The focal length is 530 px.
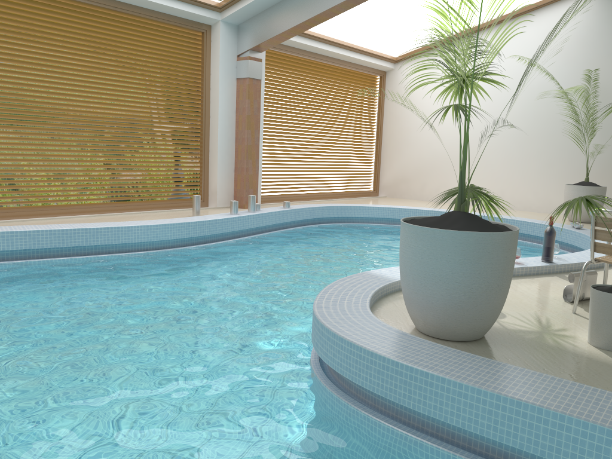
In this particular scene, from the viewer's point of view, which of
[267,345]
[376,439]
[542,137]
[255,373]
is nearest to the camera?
[376,439]

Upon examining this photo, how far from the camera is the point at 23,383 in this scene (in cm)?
280

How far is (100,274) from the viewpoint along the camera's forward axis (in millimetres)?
5216

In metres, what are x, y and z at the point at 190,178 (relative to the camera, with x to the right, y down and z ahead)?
(-1.98, -0.86, 9.07)

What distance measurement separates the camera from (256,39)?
8.60 m

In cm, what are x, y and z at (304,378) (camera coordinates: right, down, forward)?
(-1, 85, 301)

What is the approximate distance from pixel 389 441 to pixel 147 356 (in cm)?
160

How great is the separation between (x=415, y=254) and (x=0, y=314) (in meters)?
3.05

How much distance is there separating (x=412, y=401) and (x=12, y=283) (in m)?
3.89

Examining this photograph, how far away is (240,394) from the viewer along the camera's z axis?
2.79m

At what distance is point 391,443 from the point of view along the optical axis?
238cm

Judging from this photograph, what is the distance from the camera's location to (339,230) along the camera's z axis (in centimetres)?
879

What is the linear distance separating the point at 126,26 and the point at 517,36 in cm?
755

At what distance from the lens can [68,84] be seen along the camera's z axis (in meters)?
7.33

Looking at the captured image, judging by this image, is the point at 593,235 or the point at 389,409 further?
the point at 593,235

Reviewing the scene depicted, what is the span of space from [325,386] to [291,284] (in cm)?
224

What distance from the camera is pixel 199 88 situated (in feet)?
29.6

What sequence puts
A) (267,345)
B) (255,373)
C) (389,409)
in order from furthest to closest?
(267,345) → (255,373) → (389,409)

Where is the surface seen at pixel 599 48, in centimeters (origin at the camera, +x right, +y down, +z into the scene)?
(541, -334, 979)

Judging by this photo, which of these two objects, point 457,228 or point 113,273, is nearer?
point 457,228

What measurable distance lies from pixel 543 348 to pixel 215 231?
16.2ft

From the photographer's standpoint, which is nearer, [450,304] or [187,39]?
[450,304]

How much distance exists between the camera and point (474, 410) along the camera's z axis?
7.31 ft
